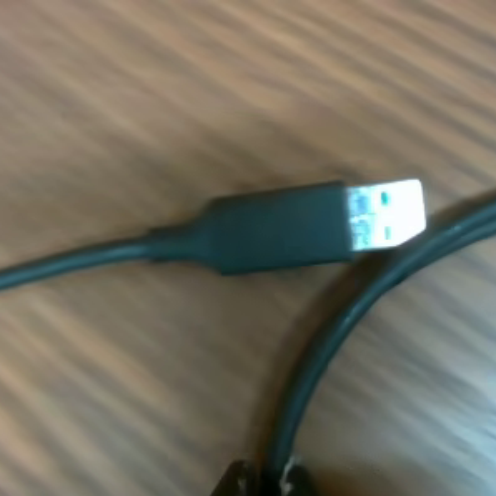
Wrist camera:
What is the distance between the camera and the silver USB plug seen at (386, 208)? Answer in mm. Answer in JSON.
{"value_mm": 98}
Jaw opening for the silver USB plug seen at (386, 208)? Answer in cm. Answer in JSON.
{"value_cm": 1.4}
